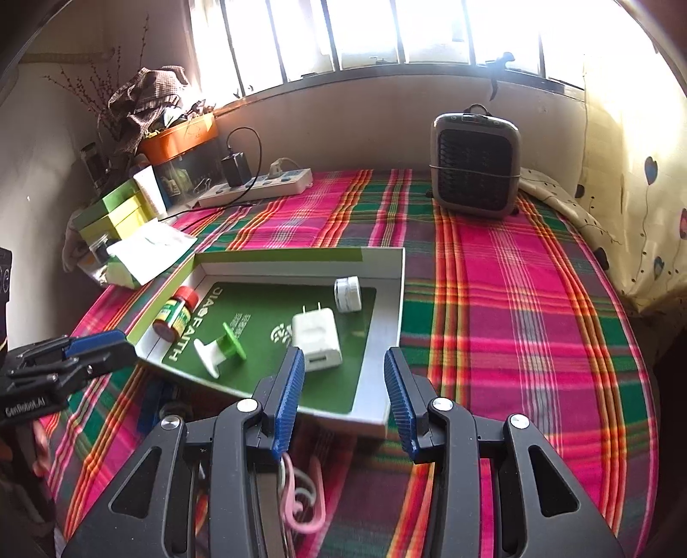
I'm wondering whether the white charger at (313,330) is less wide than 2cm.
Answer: nope
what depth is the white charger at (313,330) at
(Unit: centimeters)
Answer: about 18.7cm
